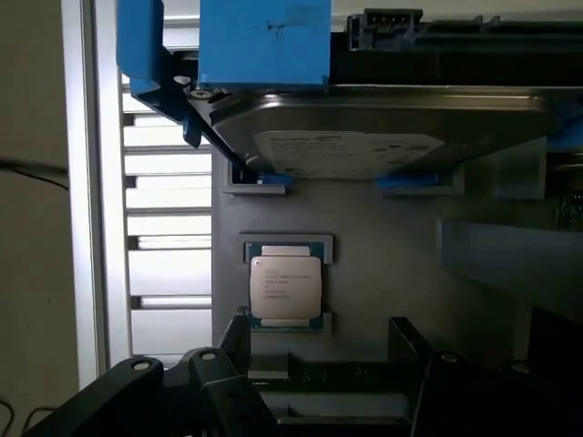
Operator: Along the viewing direction, how far away is the cpu at <284, 287>?
Robot: approx. 21.2 cm
Operator: Work out how far the spot at pixel <133, 246> is from the camera's viewpoint.
Robot: approx. 23.7 cm
Operator: dist the spot at pixel <71, 43> to the spot at pixel <530, 194>?
Robot: approx. 29.0 cm
Operator: I need to know which of the spot at pixel <205, 340> and the spot at pixel <277, 17> is farther from the camera.
Robot: the spot at pixel <205, 340>
